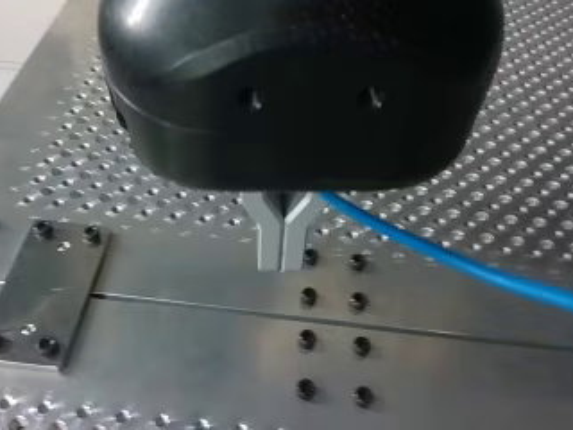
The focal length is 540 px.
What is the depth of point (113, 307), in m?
0.318
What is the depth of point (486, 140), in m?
0.436
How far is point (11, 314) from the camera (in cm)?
30.7
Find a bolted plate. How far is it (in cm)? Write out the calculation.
Pixel: (38, 296)
Edge pixels: (6, 281), (85, 311)
Apparent size = sqrt((85 - 6)^2 + (311 - 281)^2) = 85 px
Real size ≈ 5.2 cm
Distance = focal length * real size / apparent size = 540 * 5.2 / 85 = 33.0 cm
